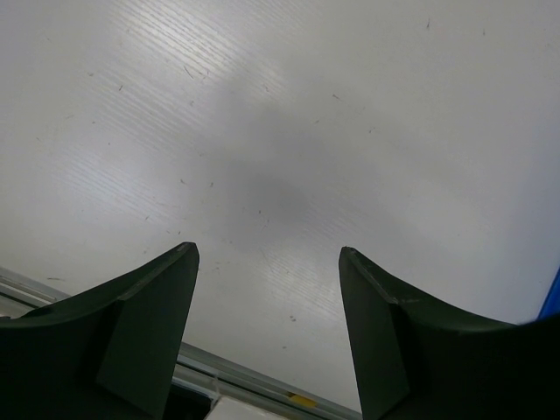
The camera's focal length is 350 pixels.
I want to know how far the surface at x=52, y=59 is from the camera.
It's 263 millimetres away.
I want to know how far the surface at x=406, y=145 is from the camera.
It's 321 millimetres away.
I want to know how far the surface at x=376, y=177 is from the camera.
It's 329 millimetres away.
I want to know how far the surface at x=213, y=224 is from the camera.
It's 326 millimetres away.
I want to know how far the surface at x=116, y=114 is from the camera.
It's 282 millimetres away.
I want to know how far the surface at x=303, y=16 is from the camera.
It's 273 millimetres away.
